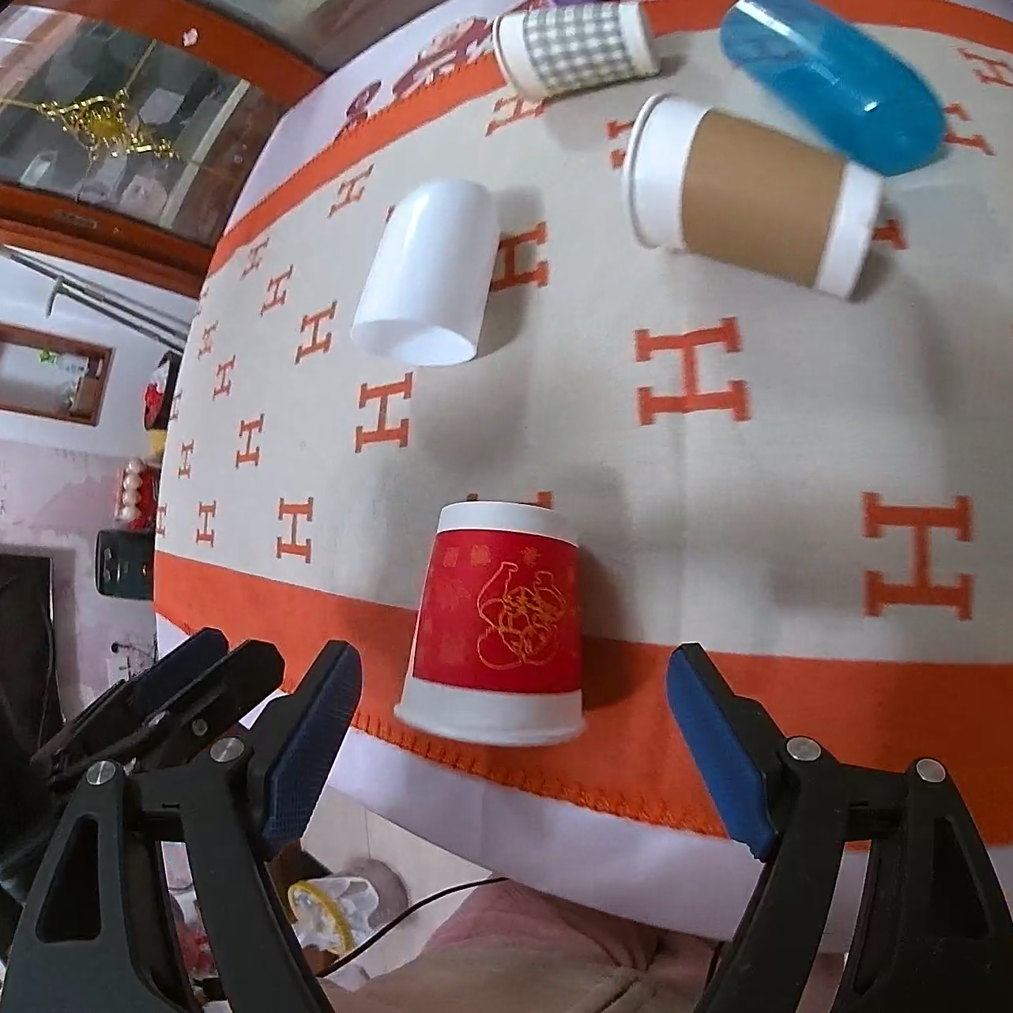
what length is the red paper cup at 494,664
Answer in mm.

Somewhere around 81 mm.

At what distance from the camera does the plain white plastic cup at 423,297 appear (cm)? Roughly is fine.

The depth is 20 cm.

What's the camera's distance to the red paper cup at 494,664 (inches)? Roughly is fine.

6 in from the camera.

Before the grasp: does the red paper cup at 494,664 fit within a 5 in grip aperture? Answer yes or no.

Yes

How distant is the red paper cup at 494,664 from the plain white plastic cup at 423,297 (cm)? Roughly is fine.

Somewhere around 16 cm.

